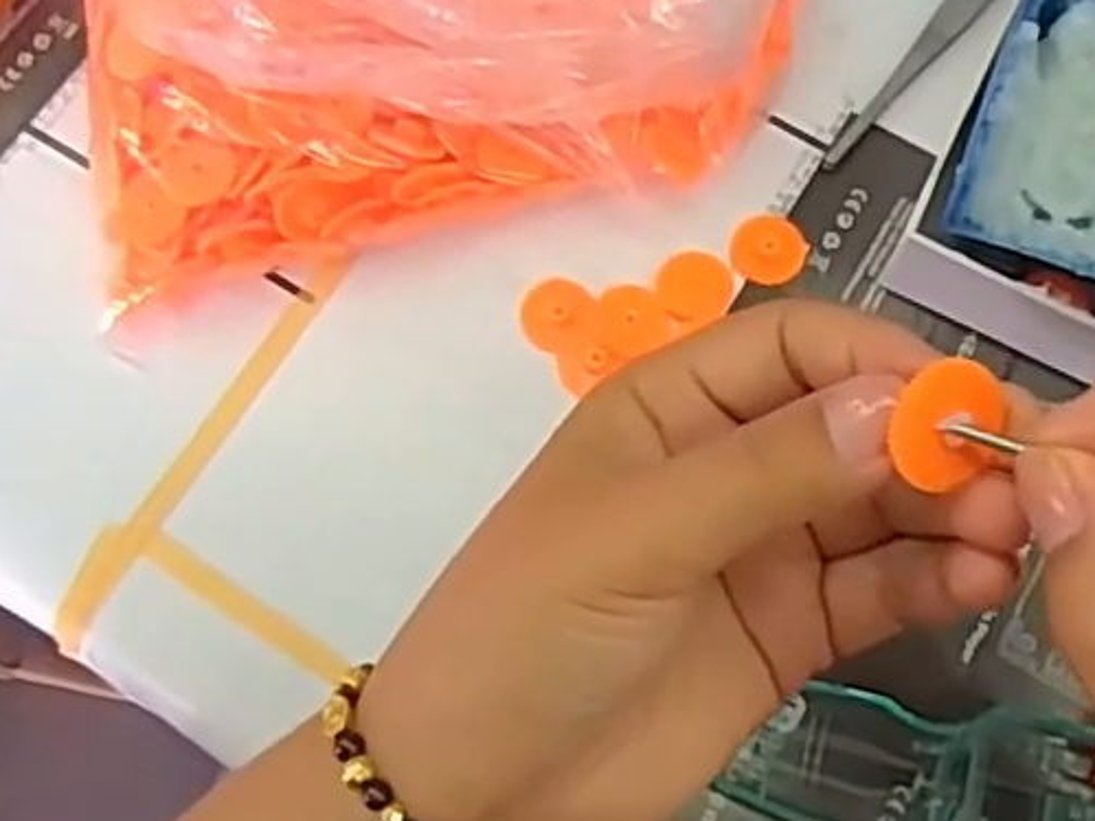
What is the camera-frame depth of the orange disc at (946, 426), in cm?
21.4
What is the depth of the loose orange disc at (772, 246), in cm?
38.6
